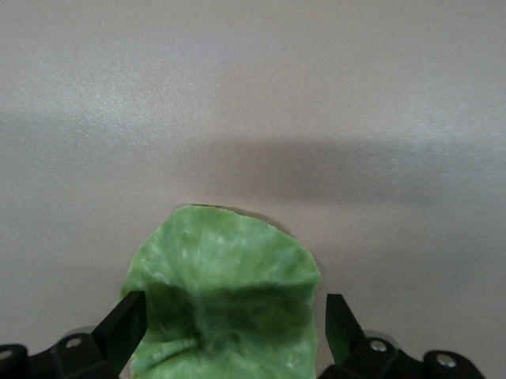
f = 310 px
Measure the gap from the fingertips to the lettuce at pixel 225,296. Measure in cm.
2.5
